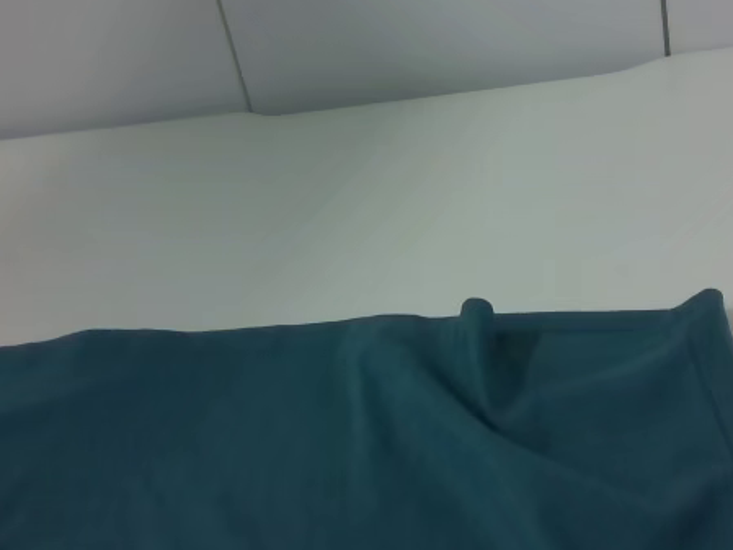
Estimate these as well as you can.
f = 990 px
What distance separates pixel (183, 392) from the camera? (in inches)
21.1 in

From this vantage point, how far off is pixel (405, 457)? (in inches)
17.5 in

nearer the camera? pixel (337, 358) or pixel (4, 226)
pixel (337, 358)

